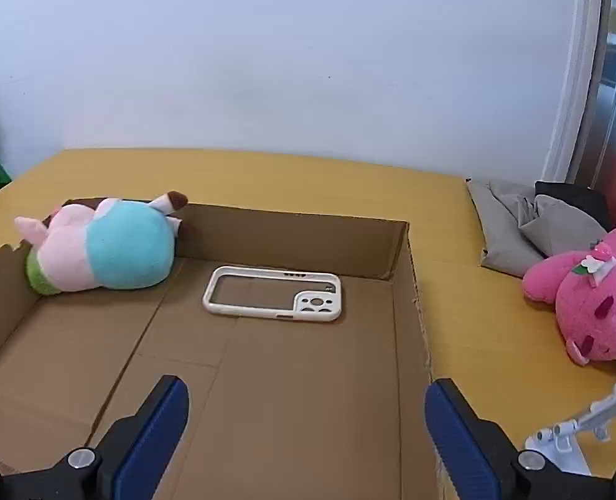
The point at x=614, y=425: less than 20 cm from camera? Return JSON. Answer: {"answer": false}
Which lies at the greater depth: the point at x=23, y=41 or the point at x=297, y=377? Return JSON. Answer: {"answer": "point at x=23, y=41"}
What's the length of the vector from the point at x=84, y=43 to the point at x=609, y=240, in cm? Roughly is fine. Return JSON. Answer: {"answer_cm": 119}
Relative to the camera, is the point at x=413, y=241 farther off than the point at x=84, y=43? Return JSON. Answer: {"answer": false}
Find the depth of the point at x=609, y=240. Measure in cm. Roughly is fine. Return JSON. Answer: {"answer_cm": 43}
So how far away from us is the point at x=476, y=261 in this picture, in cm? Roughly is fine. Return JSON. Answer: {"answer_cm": 54}
